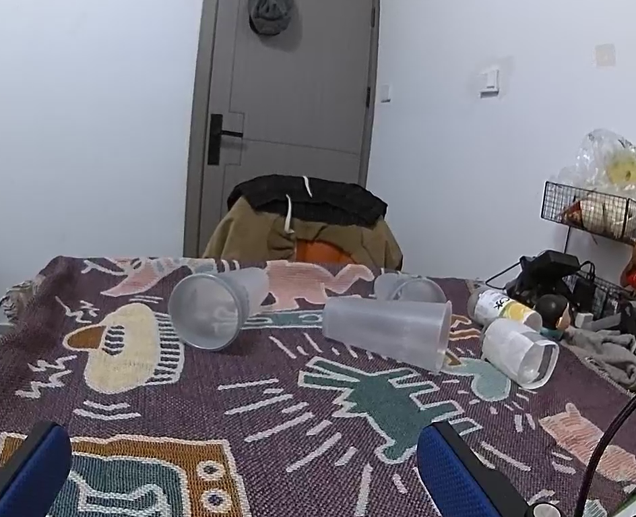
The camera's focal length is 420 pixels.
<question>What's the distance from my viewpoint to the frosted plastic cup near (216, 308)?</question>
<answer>17.3 inches</answer>
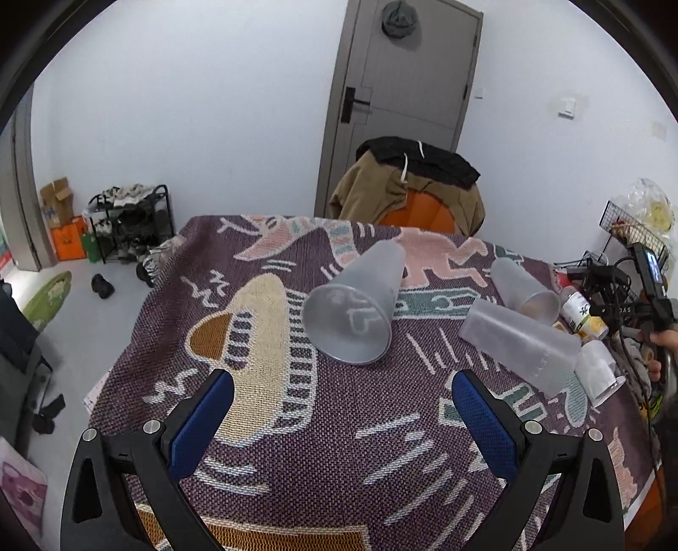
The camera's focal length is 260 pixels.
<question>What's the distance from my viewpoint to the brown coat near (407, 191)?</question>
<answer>37.8 inches</answer>
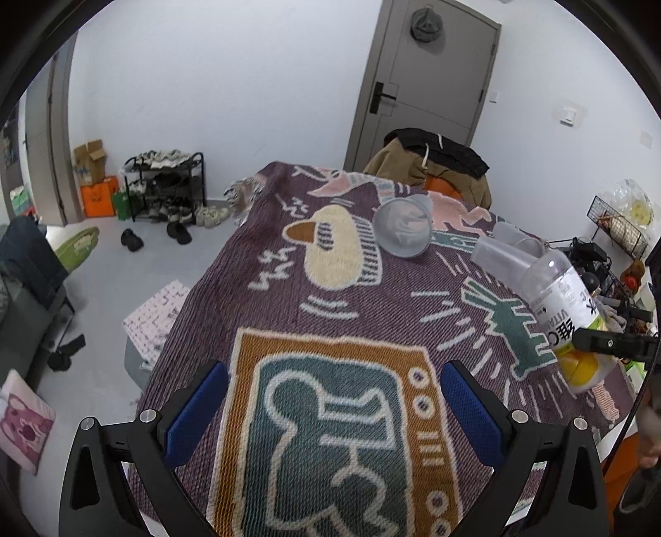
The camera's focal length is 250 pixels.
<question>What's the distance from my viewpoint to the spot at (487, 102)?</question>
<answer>47.7 inches</answer>
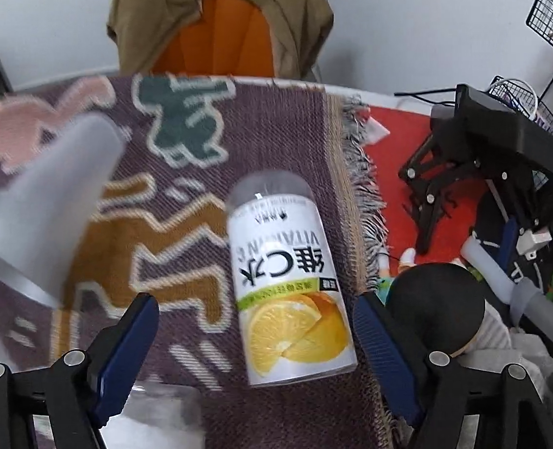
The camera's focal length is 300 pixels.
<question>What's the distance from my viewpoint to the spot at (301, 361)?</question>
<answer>5.3 inches</answer>
